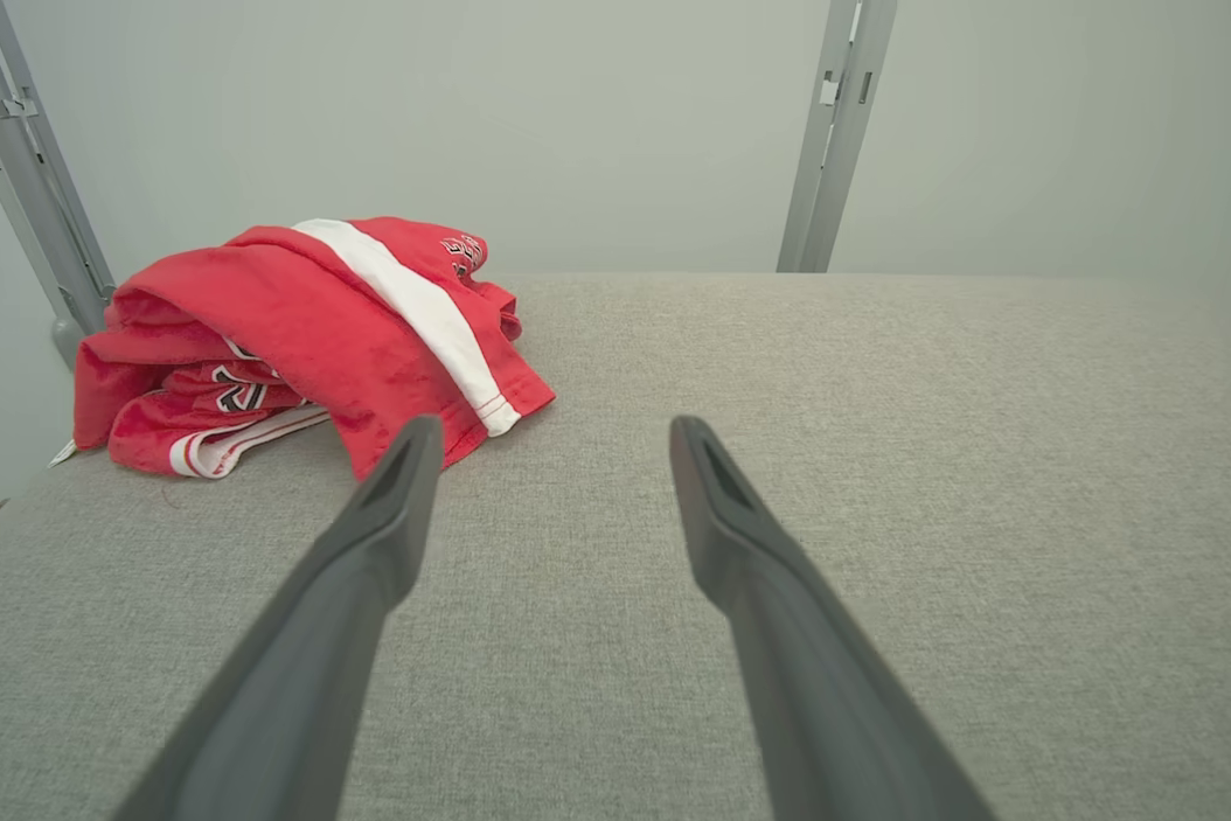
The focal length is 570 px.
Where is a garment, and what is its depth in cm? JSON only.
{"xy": [307, 325], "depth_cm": 25.9}
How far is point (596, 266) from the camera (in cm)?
80.9
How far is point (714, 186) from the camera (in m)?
0.75
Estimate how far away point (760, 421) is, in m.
0.30
